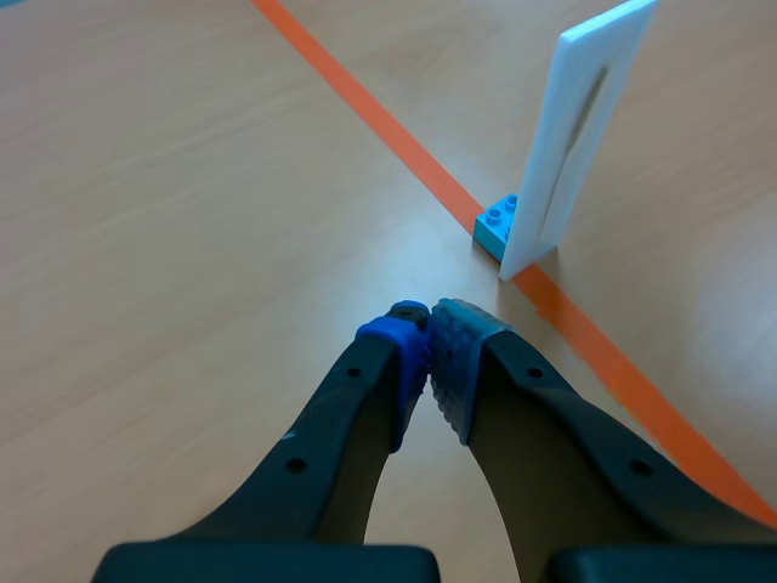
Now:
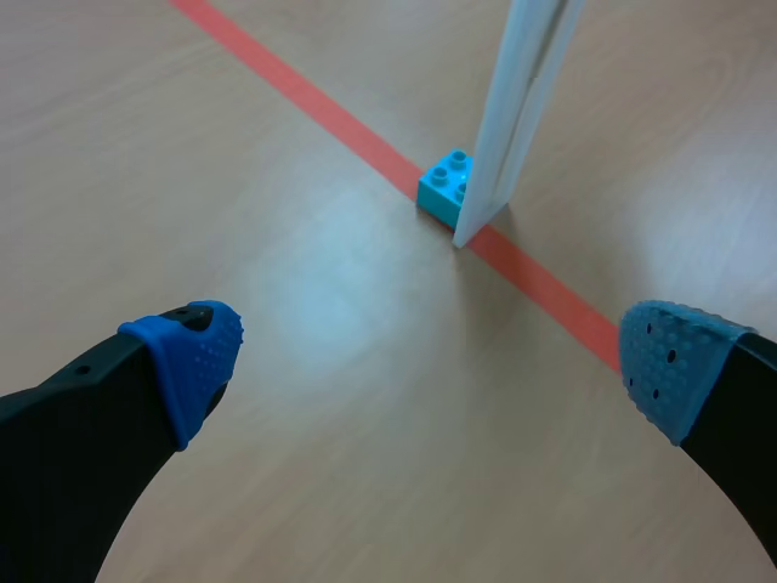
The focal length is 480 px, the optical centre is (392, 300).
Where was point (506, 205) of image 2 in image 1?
[555, 248]
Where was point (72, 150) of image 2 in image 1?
[204, 164]
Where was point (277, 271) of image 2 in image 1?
[345, 280]
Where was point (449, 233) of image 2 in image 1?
[497, 267]
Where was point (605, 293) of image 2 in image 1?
[636, 341]
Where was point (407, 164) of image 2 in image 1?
[471, 202]
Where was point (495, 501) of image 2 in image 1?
[495, 506]
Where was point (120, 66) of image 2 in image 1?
[251, 100]
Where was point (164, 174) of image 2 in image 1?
[269, 190]
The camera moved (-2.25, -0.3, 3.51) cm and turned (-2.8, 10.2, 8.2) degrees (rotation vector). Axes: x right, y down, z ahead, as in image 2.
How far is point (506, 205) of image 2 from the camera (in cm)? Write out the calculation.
Same point in image 1: (555, 248)
Lens distortion: small
With the camera's turn undone = (555, 248) rotated by (2.8, -10.2, -8.2) degrees = (455, 211)
Parallax in x = 455 − 506 = -51 px
Pixels from centre = 455 − 392 = 63 px
Depth = (focal length × move right − pixels from centre × move ahead) / parallax = (480 × (-2.25) − 63 × 3.51) / (-51) = (-1080 − 221.13) / (-51) = -1301.13 / (-51) = 25.5 cm
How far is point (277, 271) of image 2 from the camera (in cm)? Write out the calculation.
Same point in image 1: (345, 280)
Lens distortion: small
With the camera's turn undone = (345, 280) rotated by (2.8, -10.2, -8.2) degrees = (252, 269)
Parallax in x = 252 − 277 = -25 px
Pixels from centre = 252 − 392 = -140 px
Depth = (focal length × move right − pixels from centre × move ahead) / parallax = (480 × (-2.25) − (-140) × 3.51) / (-25) = (-1080 − (-491.4)) / (-25) = -588.6 / (-25) = 23.5 cm
